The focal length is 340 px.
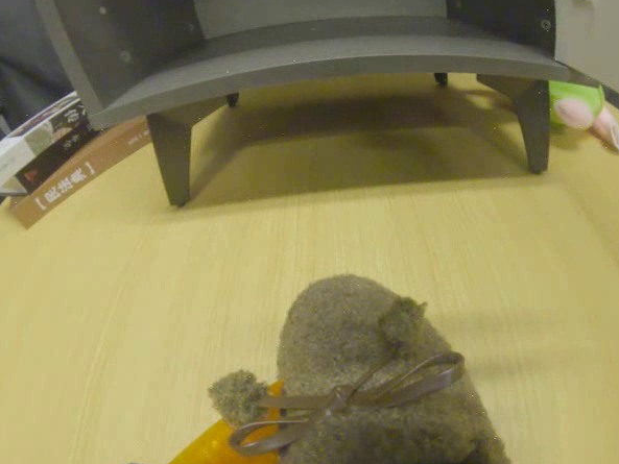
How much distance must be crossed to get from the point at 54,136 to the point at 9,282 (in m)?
0.225

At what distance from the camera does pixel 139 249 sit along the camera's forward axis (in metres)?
0.272

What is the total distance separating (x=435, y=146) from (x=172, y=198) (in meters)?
0.276

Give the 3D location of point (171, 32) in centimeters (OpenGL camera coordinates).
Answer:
(-15.6, 27.4, -30.3)

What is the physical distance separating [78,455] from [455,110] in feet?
1.821

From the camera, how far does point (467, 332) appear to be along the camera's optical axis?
0.170 metres

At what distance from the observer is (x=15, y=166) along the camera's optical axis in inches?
11.56

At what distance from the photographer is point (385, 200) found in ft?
0.903

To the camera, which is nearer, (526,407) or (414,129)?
(526,407)

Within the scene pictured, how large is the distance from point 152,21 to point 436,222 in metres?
0.361

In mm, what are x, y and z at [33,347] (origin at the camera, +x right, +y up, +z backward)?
(-228, -106, -191)

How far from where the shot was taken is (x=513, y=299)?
7.15 inches

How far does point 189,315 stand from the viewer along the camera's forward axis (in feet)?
0.682

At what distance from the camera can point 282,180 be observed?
1.047 feet

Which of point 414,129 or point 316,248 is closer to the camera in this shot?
point 316,248

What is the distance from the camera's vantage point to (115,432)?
0.138 m

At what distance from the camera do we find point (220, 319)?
20.3 cm

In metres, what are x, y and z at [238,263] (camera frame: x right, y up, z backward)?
(-0.052, -0.026, -0.242)

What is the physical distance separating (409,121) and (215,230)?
0.276 metres

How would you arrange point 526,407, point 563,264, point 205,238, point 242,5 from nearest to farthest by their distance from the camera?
1. point 526,407
2. point 563,264
3. point 205,238
4. point 242,5

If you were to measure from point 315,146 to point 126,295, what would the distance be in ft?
0.840

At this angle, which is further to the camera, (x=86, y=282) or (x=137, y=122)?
(x=137, y=122)

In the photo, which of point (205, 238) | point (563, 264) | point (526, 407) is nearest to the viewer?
point (526, 407)
